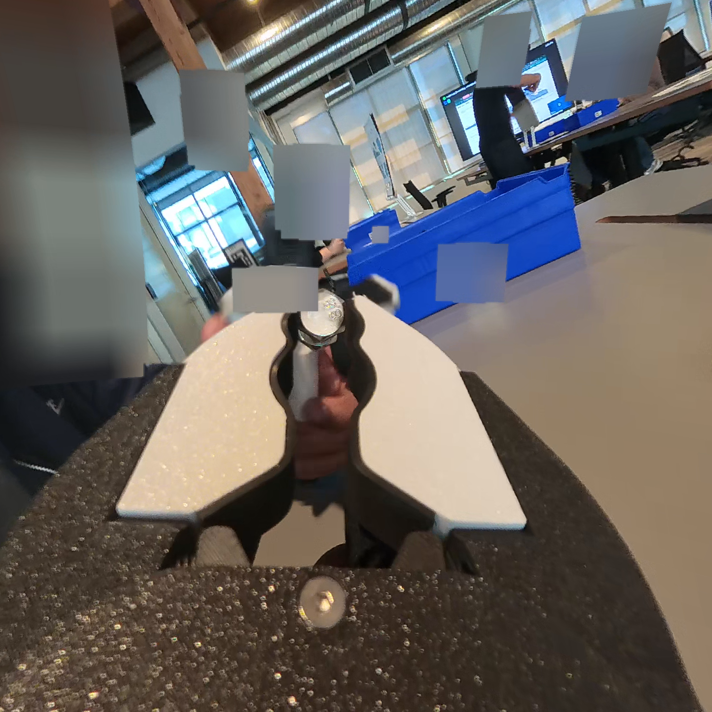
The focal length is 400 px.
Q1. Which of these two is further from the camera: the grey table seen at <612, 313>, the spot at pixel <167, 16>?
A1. The spot at pixel <167, 16>.

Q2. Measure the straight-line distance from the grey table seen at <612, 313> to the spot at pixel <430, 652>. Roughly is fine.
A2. Roughly 35 cm.

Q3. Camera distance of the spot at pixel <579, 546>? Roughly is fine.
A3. Roughly 7 cm.

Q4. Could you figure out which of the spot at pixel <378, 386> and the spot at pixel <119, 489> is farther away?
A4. The spot at pixel <378, 386>.

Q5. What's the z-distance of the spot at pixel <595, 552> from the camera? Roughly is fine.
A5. Roughly 7 cm.

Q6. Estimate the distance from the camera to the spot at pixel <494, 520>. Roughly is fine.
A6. Roughly 7 cm.

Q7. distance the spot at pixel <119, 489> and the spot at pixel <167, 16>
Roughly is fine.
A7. Roughly 352 cm.

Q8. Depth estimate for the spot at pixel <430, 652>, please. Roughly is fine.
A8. Roughly 5 cm.

